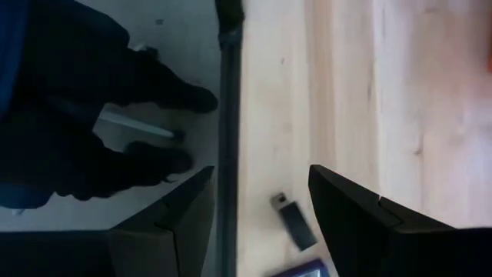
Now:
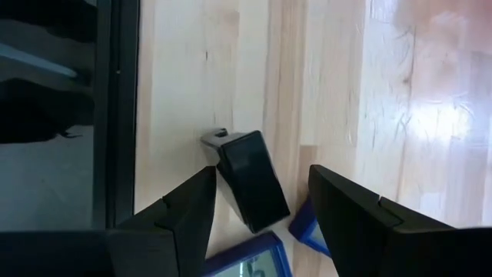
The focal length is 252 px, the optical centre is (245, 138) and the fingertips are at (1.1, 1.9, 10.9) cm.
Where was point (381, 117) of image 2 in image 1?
[398, 181]
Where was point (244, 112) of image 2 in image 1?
[298, 186]
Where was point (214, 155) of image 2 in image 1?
[278, 215]
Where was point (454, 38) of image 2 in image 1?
[459, 117]
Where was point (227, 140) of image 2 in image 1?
[284, 204]
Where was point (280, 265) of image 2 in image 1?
out of view
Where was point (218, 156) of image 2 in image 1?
[279, 215]
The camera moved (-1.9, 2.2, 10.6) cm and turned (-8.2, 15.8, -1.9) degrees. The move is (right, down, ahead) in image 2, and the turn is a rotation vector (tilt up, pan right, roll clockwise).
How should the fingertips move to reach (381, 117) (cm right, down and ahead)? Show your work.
Same point in image 1: (398, 181)
Lens distortion: small
With the camera's turn undone = (398, 181) rotated by (8.2, -15.8, 1.9) degrees = (313, 145)
Disparity in x = 313 - 381 = -68 px
Pixels from centre = 313 - 245 = 68 px
Depth = (focal length × move right - pixels from centre × move ahead) / disparity = (252 × (-1.9) - 68 × 10.6) / (-68) = (-478.8 - 720.8) / (-68) = -1199.6 / (-68) = 17.6 cm
Right of the camera = (x - centre x) × depth / focal length = (381 - 245) × 17.6 / 252 = 9.5 cm
Down from the camera = (y - centre y) × depth / focal length = (117 - 138) × 17.6 / 252 = -1.5 cm
From the fingertips = (right, down, depth) - fingertips = (9.5, -1.5, 17.6) - (1.1, 1.9, 10.9) = (8.4, -3.4, 6.7) cm
If I closed now, would that point be between the fingertips? no
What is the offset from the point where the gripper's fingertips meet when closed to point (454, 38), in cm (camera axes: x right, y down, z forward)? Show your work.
Same point in image 1: (459, 117)
Lens distortion: small
With the camera's turn undone = (459, 117) rotated by (8.2, -15.8, 1.9) degrees = (364, 91)
Disparity in x = 364 - 454 = -90 px
Pixels from centre = 364 - 245 = 119 px
Depth = (focal length × move right - pixels from centre × move ahead) / disparity = (252 × (-1.9) - 119 × 10.6) / (-90) = (-478.8 - 1261.4) / (-90) = -1740.2 / (-90) = 19.3 cm
Right of the camera ≈ 16.3 cm
Down from the camera ≈ -7.8 cm
From the fingertips = (right, down, depth) - fingertips = (16.3, -7.8, 19.3) - (1.1, 1.9, 10.9) = (15.2, -9.7, 8.4) cm
If I closed now, would that point be between the fingertips? no
